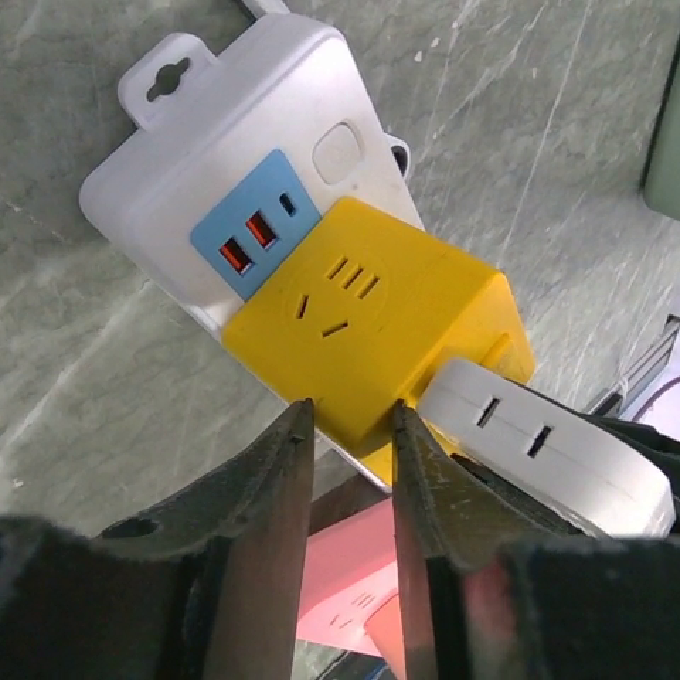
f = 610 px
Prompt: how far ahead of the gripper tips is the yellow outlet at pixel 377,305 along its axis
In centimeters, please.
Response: 2.4 centimeters

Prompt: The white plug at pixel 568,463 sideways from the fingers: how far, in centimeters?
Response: 4.3 centimeters right

